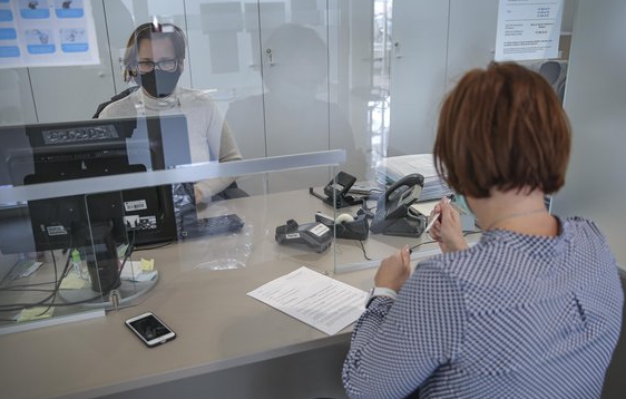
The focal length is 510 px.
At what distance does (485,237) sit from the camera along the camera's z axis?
0.90m

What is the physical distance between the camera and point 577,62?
1.61 m

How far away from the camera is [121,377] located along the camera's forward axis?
1074mm

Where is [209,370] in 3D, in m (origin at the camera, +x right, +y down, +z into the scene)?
(-0.23, 0.38, 1.12)

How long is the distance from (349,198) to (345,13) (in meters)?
1.23

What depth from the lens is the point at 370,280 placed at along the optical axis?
4.86 feet

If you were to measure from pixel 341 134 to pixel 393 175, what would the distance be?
56 centimetres

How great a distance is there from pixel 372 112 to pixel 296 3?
0.76m

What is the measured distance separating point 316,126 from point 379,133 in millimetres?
367

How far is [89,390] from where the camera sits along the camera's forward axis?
1.05m

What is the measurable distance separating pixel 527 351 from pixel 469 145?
1.17ft

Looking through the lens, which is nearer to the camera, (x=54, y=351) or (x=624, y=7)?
(x=54, y=351)

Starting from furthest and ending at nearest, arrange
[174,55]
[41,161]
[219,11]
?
[219,11] > [174,55] > [41,161]

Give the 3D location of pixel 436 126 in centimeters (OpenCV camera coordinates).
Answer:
(23, -14, 97)

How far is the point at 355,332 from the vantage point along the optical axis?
1.03 m

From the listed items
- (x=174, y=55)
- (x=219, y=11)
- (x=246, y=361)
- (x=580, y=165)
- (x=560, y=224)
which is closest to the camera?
(x=560, y=224)

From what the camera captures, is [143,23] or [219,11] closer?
[143,23]

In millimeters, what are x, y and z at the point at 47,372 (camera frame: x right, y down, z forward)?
(-572, 374, 1108)

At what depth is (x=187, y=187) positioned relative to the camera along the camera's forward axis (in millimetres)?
1565

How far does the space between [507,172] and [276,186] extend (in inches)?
38.5

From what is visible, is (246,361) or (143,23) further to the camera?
(143,23)

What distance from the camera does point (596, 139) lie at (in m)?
1.57

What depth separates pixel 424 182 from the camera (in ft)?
6.21
